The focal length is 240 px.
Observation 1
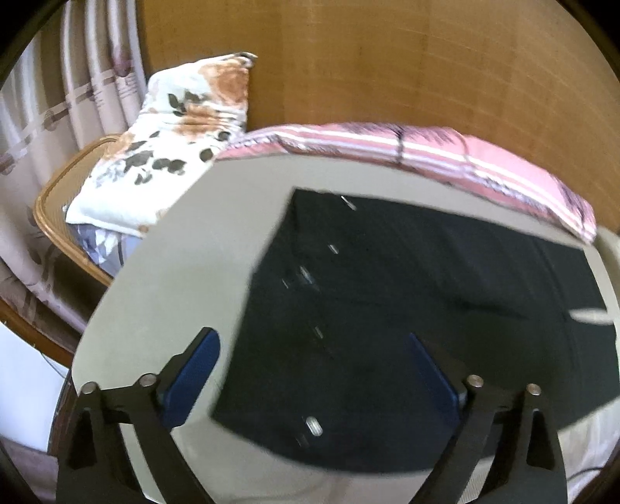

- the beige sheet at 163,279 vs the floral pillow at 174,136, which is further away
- the floral pillow
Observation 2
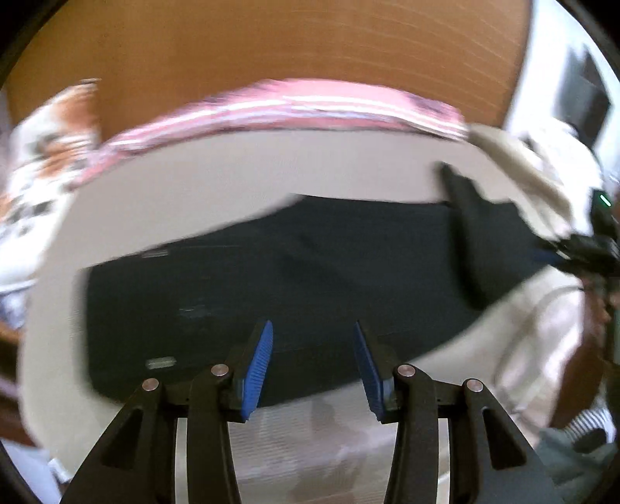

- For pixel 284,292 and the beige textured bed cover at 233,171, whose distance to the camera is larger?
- the beige textured bed cover at 233,171
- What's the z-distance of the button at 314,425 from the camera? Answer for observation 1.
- about 6.9 inches
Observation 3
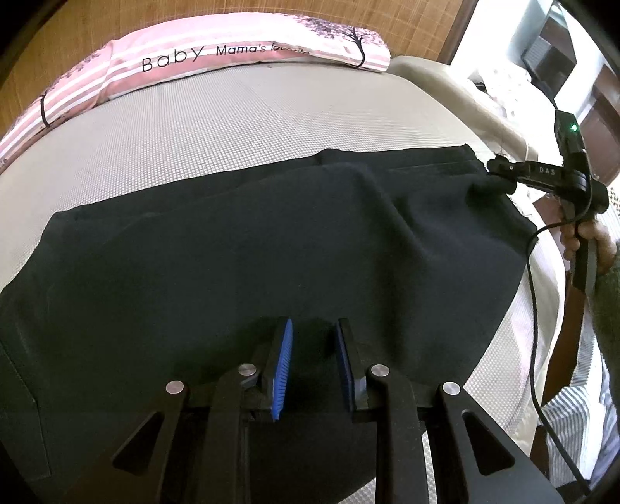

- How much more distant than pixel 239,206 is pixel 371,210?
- about 0.9 inches
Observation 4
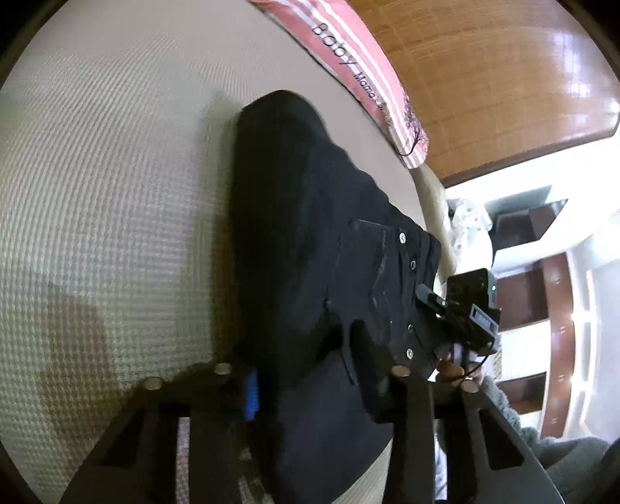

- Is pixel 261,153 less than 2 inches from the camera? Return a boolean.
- false
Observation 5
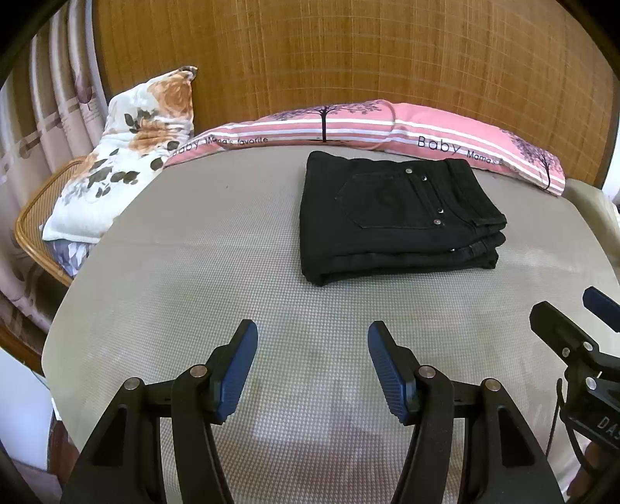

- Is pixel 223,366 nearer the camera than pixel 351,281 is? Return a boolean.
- true
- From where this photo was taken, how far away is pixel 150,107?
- about 18.8 inches
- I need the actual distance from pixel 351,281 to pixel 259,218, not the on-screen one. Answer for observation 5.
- about 6.2 inches
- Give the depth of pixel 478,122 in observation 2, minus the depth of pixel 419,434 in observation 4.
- 22.4 inches
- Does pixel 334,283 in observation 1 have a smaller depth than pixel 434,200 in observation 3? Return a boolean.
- false
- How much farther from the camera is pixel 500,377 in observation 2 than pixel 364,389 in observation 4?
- 4.4 inches
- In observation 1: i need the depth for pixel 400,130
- about 16.2 inches
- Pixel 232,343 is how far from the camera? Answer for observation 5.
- about 3.6 inches
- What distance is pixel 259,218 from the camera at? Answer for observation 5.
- about 12.7 inches
